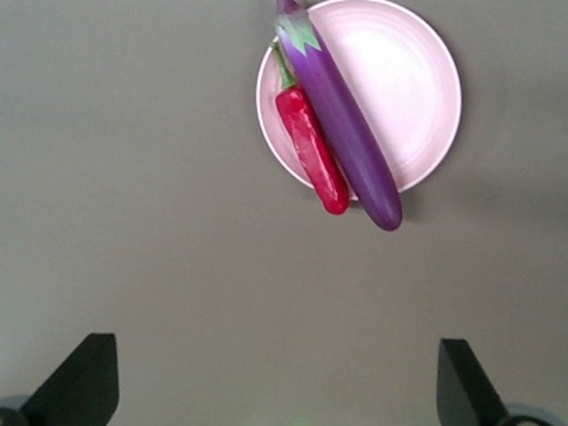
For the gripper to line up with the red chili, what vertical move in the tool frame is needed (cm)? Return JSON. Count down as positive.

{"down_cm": -7.3}

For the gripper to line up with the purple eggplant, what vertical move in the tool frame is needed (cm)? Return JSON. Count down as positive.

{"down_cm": -5.1}

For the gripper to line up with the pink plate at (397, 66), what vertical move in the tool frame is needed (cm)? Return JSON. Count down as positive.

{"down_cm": -12.5}

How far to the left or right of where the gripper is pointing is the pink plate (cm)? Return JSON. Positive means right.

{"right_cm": 9.2}

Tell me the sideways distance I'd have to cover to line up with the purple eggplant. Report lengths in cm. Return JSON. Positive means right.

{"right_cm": 4.8}

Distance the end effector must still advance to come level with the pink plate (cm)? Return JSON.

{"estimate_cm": 37.7}

